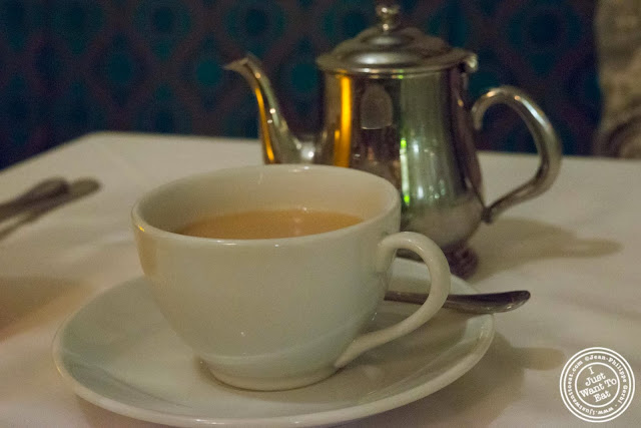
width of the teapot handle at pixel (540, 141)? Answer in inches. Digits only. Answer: 1.5
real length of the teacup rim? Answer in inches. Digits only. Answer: 3.9
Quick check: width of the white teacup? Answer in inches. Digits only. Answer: 4.4
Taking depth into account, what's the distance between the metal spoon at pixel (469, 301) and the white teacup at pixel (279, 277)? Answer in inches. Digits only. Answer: 3.6
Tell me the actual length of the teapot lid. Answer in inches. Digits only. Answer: 2.7
